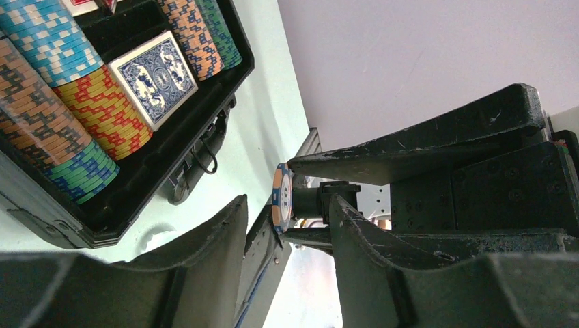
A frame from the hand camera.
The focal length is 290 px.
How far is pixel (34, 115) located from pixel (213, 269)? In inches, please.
approx 6.2 inches
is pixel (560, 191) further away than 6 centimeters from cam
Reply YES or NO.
YES
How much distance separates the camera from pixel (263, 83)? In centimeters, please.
The depth is 56.2 centimeters.
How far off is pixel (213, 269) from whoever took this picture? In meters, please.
0.081 meters or so.
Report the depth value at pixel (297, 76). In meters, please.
Somewhere near 0.787 meters.
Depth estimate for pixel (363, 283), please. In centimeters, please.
Depth: 8.0 centimeters.
